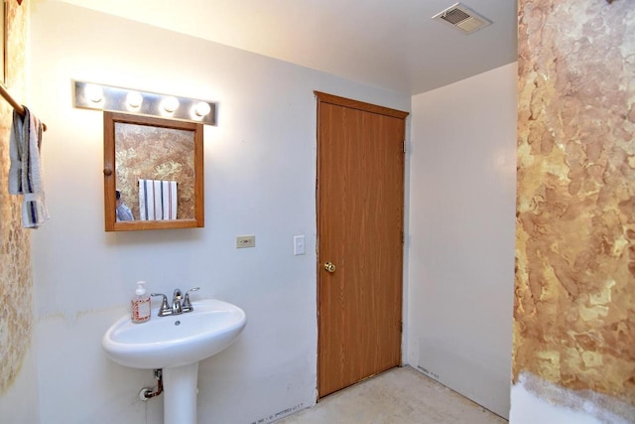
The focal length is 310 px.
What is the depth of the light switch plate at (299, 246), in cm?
207.6
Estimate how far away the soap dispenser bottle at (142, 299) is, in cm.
149.7
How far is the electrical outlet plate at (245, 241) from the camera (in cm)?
187.0
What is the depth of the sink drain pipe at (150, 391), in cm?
157.7
